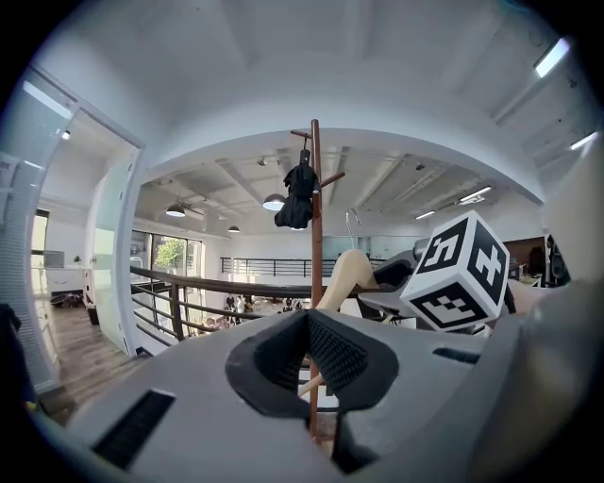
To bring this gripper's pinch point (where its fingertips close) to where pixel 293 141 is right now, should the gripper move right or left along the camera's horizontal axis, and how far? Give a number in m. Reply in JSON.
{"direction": "left", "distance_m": 0.099}

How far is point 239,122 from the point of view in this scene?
1.054 metres

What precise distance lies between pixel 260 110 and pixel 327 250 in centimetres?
612.5

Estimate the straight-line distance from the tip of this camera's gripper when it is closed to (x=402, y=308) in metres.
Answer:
0.124

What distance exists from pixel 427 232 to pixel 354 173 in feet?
16.150

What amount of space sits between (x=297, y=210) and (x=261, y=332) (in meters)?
0.389

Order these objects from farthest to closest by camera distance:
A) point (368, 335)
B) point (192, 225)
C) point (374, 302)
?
point (192, 225)
point (374, 302)
point (368, 335)

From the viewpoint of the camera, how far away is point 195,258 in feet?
19.694

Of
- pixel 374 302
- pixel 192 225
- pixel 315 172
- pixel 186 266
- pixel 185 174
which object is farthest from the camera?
pixel 186 266

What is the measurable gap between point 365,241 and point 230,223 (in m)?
6.270

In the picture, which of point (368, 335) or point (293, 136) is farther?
point (293, 136)

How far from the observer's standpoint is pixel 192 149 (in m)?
1.075

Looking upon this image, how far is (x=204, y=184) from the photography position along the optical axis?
379.5 centimetres

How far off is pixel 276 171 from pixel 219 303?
18.837ft

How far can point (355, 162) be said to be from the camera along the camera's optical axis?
339.7cm

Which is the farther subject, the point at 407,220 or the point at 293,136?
the point at 407,220

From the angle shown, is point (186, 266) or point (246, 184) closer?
point (246, 184)

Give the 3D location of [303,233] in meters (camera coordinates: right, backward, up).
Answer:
(0.000, -6.556, 0.324)

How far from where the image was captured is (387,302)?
16.8 centimetres

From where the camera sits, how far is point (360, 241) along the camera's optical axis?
6462 mm

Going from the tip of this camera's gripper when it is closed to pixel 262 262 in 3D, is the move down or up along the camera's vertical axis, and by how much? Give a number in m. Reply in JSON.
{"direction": "down", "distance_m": 1.005}

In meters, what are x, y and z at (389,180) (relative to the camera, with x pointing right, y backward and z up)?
(2.660, -3.843, 1.859)

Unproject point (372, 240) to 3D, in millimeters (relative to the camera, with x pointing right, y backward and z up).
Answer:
(3225, -6296, 18)

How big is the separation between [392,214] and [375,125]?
5.966 meters

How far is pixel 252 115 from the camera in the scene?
105.0cm

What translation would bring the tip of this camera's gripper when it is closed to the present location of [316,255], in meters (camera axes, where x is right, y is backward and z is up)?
(0.033, -0.332, 0.007)

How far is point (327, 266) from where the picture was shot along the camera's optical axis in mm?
6590
